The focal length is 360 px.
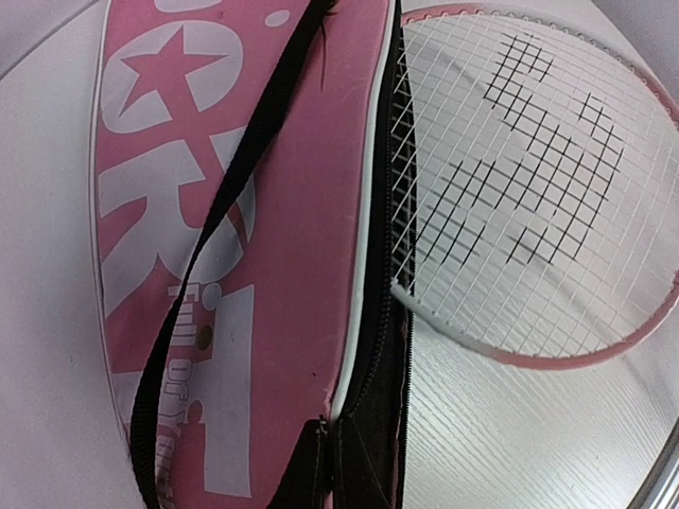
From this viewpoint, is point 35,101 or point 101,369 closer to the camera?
point 101,369

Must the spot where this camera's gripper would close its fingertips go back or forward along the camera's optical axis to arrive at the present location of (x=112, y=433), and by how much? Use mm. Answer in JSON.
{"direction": "forward", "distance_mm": 84}

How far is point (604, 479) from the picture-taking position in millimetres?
210

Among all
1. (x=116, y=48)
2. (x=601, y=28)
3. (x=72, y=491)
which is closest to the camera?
(x=72, y=491)

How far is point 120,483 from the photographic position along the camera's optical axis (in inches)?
6.71

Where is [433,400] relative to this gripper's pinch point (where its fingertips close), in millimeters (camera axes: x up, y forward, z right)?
(-42, 113, 65)

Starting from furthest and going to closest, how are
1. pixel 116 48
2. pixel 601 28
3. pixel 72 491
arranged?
pixel 601 28
pixel 116 48
pixel 72 491

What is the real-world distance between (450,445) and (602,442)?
15.9cm

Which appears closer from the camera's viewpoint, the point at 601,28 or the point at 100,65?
the point at 100,65

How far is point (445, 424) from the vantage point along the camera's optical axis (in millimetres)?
205

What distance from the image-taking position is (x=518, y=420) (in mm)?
211

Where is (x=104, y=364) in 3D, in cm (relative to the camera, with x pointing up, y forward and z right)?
(-7.1, 18.4, -13.7)

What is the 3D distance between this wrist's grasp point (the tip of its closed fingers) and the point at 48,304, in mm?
205

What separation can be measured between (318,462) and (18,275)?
0.241m

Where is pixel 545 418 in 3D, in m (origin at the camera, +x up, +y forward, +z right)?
(-0.125, 0.213, 0.160)

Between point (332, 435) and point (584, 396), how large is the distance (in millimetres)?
254

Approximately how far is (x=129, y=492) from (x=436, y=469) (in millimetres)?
200

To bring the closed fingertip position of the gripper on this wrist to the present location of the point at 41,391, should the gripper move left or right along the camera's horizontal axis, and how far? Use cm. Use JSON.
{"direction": "left", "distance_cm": 18.9}

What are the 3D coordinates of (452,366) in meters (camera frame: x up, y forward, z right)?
(-0.075, 0.212, 0.078)

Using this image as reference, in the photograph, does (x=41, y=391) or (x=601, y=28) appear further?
(x=601, y=28)

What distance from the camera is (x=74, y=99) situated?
21.0cm

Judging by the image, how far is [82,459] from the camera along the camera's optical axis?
0.169 metres

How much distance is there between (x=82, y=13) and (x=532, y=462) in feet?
1.735

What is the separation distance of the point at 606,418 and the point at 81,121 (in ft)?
1.563

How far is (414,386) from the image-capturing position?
8.16 inches

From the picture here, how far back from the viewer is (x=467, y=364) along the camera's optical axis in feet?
0.700

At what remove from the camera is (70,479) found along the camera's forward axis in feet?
0.538
